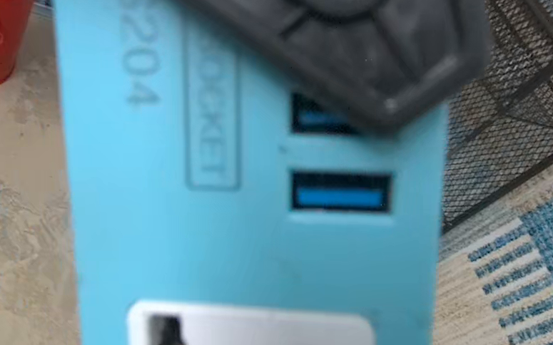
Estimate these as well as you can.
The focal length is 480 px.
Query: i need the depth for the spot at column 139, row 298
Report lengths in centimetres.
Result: 6.1 cm
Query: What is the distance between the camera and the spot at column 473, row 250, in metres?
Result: 0.481 m
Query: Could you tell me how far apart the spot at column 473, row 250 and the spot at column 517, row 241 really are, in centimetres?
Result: 4.3 cm
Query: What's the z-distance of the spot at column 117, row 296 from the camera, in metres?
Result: 0.062 m
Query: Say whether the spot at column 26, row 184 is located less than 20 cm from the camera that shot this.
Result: no
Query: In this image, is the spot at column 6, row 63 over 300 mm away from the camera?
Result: yes
